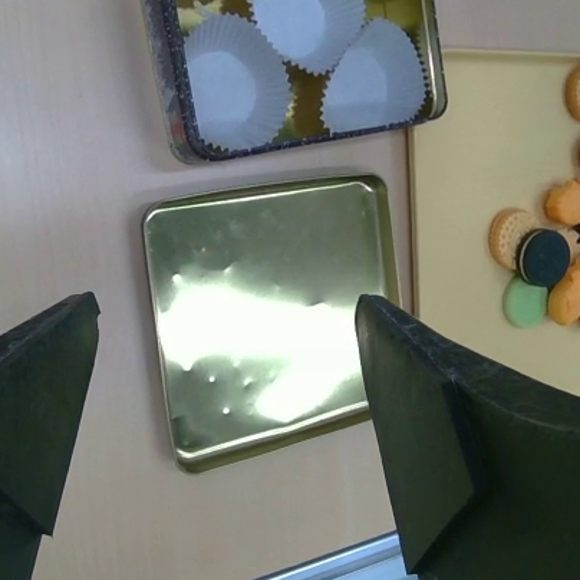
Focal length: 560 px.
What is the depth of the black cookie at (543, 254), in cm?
42.8
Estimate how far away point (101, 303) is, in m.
0.335
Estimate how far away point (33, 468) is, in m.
0.107
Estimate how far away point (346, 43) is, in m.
0.348
